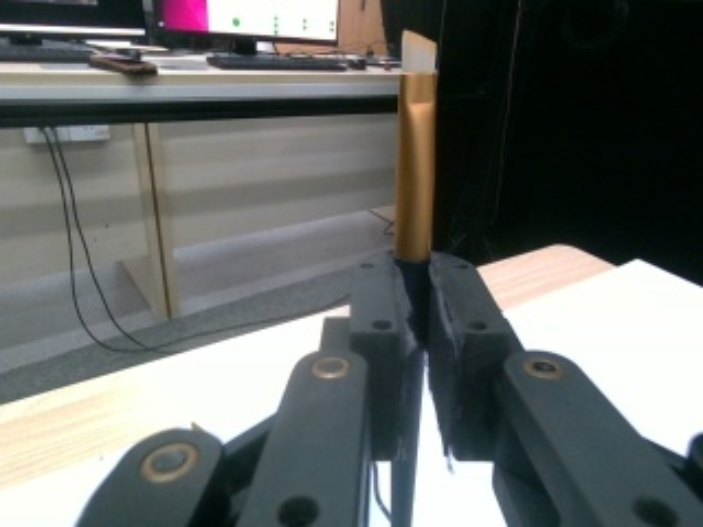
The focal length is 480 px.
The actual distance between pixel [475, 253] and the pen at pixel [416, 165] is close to 1.61 m.
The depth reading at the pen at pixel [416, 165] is 0.10 m.
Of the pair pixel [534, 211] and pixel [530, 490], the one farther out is pixel [534, 211].
